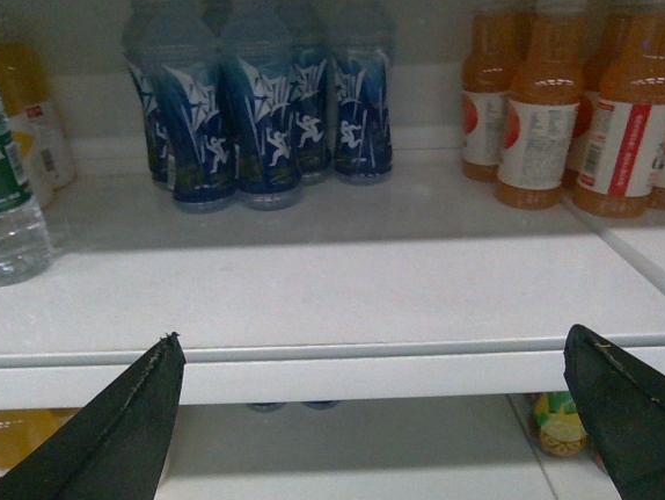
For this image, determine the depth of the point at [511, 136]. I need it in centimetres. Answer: The depth of the point at [511, 136] is 44.6 cm.
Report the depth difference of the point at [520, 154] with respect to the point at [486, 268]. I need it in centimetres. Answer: Compared with the point at [486, 268], the point at [520, 154] is farther from the lens by 6.9 cm.
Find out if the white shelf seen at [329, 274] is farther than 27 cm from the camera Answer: Yep.
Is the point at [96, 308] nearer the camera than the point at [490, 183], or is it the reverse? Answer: When the point at [96, 308] and the point at [490, 183] are compared by distance to the camera, the closer is the point at [96, 308].
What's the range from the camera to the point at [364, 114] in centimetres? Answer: The camera sees the point at [364, 114] at a depth of 48.9 cm.
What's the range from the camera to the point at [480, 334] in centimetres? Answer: From the lens, the point at [480, 334] is about 30.4 cm away.
